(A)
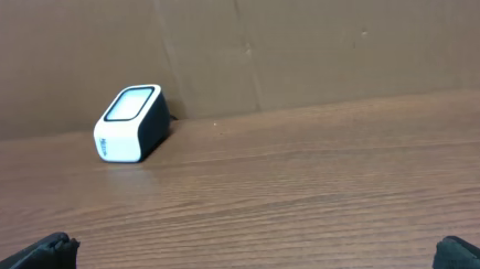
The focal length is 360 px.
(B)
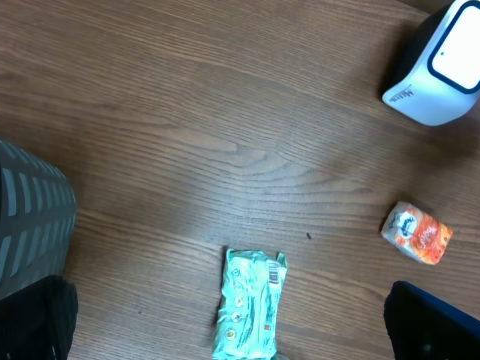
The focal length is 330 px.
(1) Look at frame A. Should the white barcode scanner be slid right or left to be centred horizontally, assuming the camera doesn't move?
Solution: Right.
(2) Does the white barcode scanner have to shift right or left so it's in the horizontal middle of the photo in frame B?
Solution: Left.
